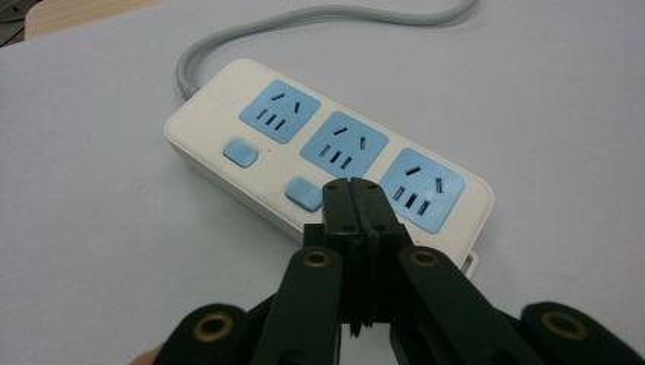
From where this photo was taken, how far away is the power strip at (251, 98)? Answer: around 0.185 m
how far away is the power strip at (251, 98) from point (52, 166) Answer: around 0.137 m
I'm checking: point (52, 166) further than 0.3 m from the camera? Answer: no
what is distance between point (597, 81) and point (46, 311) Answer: around 0.352 m
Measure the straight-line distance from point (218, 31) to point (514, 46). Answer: around 0.218 m
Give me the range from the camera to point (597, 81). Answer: around 0.217 m
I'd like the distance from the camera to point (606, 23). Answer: around 0.242 m
